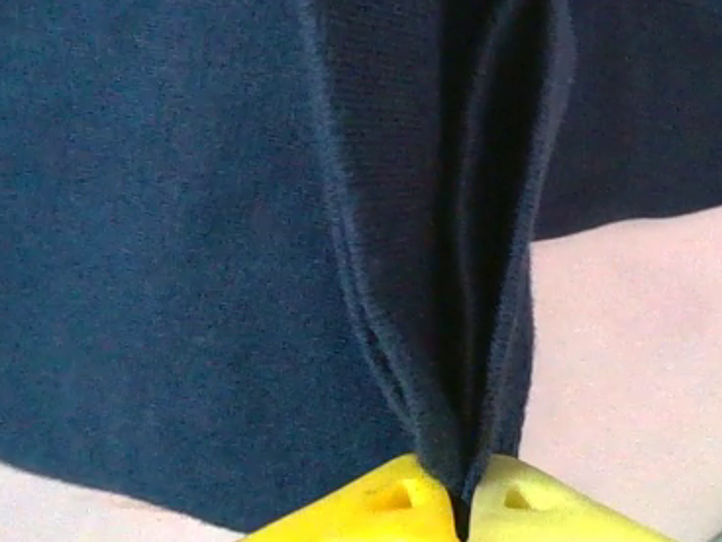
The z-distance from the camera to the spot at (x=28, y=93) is 19.5 centimetres.
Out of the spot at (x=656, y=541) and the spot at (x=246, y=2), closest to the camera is the spot at (x=656, y=541).
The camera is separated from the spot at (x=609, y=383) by 33.6 centimetres.
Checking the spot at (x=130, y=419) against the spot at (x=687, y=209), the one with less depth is the spot at (x=130, y=419).
